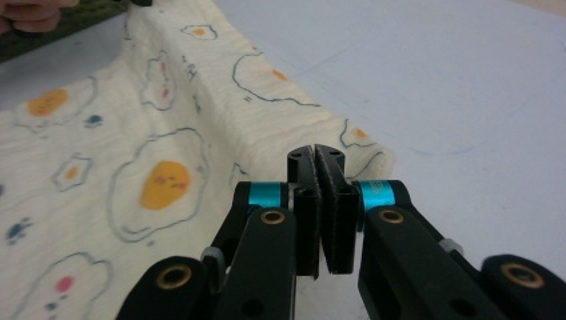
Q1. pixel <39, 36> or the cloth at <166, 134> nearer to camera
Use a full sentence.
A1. Of pixel <39, 36> and the cloth at <166, 134>, the lower depth value goes to the cloth at <166, 134>.

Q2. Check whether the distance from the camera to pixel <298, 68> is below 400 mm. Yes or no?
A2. yes

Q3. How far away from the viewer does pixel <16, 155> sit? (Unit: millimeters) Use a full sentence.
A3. Pixel <16, 155> sits 234 mm from the camera.

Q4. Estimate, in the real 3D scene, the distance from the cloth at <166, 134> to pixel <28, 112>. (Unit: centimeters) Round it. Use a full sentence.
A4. distance from the cloth at <166, 134> to pixel <28, 112> is roughly 15 cm

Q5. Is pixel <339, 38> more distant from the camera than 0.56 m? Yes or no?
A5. no

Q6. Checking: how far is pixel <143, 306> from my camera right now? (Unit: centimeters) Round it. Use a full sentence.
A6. Looking through the camera, pixel <143, 306> is about 5 cm away.

